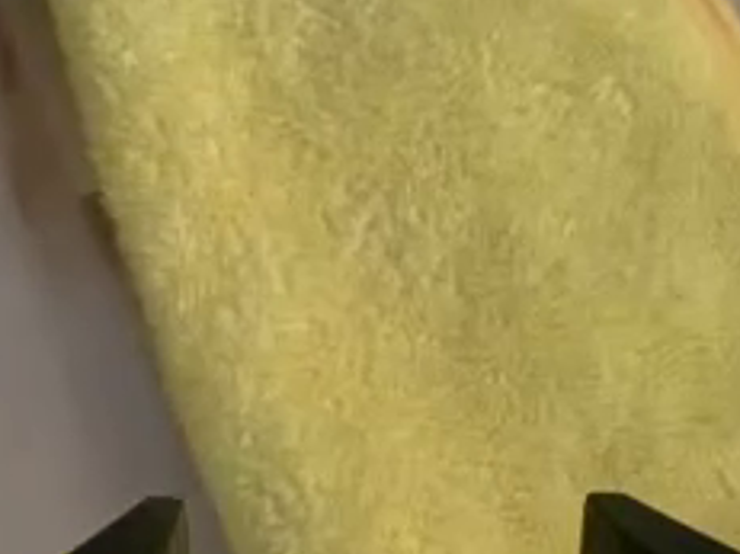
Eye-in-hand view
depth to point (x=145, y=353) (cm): 22.4
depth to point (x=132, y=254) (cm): 22.4
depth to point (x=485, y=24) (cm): 24.5
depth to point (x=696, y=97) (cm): 23.7
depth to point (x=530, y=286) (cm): 22.0
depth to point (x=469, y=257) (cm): 22.2
